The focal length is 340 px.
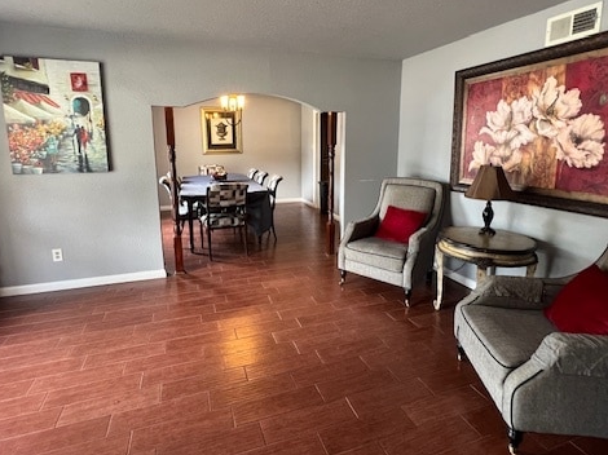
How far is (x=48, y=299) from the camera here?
10.2 feet

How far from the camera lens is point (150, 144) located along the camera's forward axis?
3.21 metres

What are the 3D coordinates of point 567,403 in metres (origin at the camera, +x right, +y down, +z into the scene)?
(1.07, 0.71, 1.50)

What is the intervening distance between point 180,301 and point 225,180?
260 cm

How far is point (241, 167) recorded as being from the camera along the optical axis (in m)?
7.19

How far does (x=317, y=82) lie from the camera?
11.9 feet

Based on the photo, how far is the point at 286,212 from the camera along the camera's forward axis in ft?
22.1

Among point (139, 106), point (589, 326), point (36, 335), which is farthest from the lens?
point (139, 106)

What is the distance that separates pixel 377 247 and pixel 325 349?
1.10m

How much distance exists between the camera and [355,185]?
4.08 metres

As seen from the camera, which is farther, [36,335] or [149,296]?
[149,296]

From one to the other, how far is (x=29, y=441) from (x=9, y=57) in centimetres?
283

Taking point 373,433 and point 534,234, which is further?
point 534,234

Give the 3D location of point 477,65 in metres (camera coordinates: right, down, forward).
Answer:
(1.54, -1.46, 2.93)

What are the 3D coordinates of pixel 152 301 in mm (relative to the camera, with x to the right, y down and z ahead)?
(-1343, 633, 3077)

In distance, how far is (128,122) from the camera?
3110 mm

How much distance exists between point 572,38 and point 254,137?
5.74 meters

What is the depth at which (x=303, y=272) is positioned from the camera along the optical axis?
3.76m

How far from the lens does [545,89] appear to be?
2407 millimetres

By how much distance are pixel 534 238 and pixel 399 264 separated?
104 centimetres

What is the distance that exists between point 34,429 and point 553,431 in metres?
2.38

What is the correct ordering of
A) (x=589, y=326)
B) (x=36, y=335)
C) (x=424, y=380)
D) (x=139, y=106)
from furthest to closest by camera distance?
(x=139, y=106), (x=36, y=335), (x=424, y=380), (x=589, y=326)

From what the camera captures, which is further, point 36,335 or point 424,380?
point 36,335
